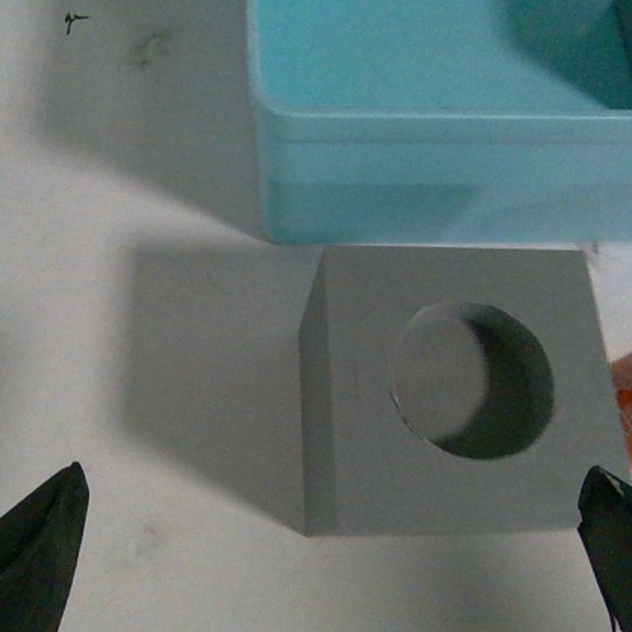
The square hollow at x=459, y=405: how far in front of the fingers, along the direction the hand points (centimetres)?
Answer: 8 cm.
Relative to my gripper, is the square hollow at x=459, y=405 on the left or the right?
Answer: Right.
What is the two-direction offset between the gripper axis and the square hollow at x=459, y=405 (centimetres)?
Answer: Right: 5 cm and down: 4 cm.
